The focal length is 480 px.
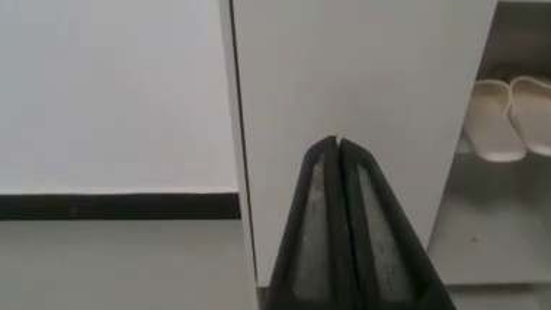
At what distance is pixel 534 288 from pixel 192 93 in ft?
2.064

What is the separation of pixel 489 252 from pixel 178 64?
21.18 inches

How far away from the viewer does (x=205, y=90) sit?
0.746m

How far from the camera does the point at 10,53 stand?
71.2cm

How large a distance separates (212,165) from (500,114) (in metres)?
0.471

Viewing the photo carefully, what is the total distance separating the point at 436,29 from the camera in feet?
1.332

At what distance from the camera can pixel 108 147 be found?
0.819m

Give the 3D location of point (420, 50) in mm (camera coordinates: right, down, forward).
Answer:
(128, -92, 417)

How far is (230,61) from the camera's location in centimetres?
41.7

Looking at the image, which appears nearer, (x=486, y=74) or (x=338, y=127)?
(x=338, y=127)

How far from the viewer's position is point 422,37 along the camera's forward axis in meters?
0.410

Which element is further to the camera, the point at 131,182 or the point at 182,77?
the point at 131,182

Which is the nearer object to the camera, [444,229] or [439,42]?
[439,42]

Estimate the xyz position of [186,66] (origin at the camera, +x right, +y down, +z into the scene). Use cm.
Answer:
(-13.1, -13.1, 71.9)

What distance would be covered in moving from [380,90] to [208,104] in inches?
14.87

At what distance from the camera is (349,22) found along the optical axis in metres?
0.399

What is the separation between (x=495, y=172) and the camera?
801mm

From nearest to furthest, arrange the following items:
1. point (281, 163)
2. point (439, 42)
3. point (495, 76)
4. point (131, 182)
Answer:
point (439, 42) < point (281, 163) < point (495, 76) < point (131, 182)

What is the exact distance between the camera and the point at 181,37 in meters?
0.690

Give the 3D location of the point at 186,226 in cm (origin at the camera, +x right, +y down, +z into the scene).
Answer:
(-16.7, 13.5, 90.5)

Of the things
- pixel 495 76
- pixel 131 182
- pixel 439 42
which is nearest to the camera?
pixel 439 42

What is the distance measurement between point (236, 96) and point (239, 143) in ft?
0.175

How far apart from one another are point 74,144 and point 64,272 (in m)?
0.224
